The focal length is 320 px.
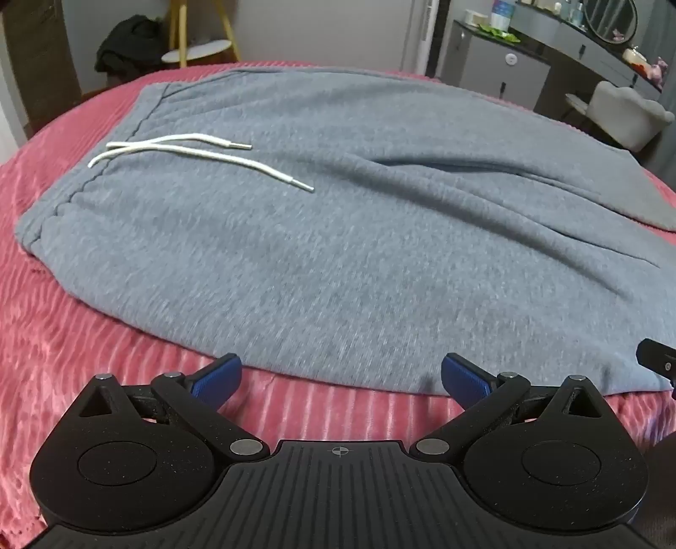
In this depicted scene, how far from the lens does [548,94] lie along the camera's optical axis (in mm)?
1198

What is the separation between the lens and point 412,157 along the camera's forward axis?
359mm

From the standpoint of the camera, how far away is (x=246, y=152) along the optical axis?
1.136ft

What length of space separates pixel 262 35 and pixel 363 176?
1836mm

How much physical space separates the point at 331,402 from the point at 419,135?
351 mm

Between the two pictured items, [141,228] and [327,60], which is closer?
[141,228]

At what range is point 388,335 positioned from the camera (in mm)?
249

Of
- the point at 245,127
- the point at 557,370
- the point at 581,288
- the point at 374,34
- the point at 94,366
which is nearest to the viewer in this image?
the point at 94,366

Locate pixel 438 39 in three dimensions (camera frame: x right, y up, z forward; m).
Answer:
(0.505, 1.223, 1.202)

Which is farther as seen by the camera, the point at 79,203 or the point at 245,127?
the point at 245,127

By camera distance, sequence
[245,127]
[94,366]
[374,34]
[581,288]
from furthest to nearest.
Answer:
[374,34]
[245,127]
[581,288]
[94,366]

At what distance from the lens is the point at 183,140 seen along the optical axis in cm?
34.6

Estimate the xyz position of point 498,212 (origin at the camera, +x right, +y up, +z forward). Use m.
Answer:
(0.180, 0.077, 0.321)

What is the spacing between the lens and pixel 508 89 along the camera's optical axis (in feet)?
3.956

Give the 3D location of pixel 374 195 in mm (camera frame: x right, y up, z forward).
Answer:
(39, 93, 339)

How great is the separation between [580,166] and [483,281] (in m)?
0.411

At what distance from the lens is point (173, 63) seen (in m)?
1.273

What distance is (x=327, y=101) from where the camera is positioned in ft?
1.379

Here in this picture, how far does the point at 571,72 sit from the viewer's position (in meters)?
1.040

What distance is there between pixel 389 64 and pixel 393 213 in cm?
181.2

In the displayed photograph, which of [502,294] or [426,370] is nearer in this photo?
[426,370]

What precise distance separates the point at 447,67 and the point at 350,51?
1.978ft

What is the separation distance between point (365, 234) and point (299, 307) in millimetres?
101
